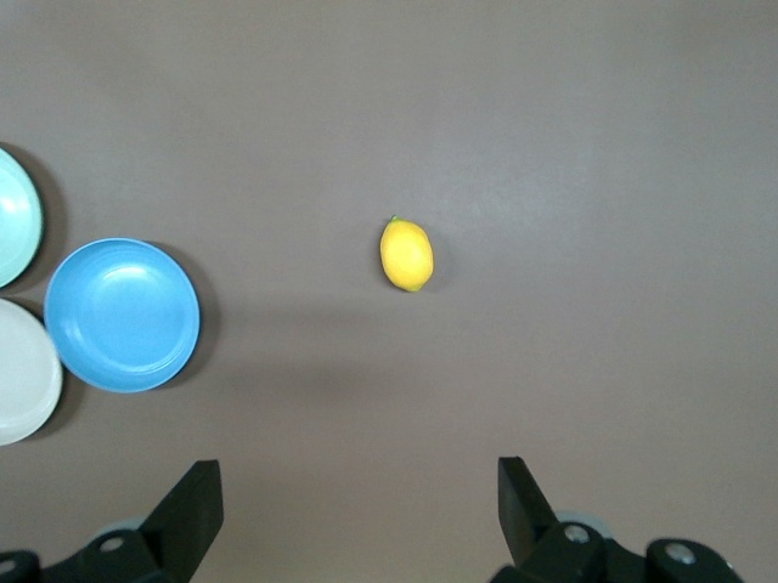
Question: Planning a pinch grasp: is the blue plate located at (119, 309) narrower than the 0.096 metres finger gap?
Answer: No.

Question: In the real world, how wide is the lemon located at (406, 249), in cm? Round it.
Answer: 6 centimetres.

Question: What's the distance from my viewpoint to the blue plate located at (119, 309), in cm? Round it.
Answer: 61 centimetres.

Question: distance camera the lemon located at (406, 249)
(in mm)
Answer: 537 millimetres.

